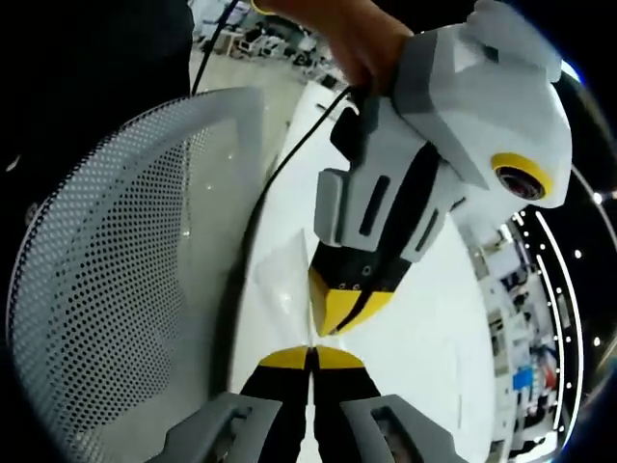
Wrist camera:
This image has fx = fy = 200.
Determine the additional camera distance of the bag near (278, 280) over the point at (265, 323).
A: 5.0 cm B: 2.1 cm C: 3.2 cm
C
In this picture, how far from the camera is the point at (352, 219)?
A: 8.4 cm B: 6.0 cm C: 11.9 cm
A
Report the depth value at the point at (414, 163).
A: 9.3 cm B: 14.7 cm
A
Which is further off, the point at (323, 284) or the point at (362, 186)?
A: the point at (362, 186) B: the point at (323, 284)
B
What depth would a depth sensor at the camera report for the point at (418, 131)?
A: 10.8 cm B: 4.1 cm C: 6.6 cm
C
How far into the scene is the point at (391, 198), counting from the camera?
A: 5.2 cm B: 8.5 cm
B
